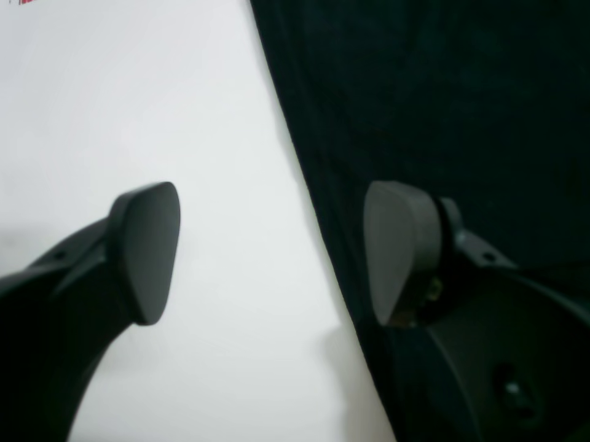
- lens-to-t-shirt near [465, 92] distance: 0.198 m
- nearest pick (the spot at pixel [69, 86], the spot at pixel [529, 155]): the spot at pixel [529, 155]
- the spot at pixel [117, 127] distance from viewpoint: 0.233 m
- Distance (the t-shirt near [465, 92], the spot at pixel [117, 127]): 0.228 m
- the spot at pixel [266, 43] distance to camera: 0.214 m
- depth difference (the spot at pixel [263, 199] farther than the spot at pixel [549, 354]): 0.159 m
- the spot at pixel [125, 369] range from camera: 0.238 m
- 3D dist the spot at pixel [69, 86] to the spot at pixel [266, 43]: 0.151 m
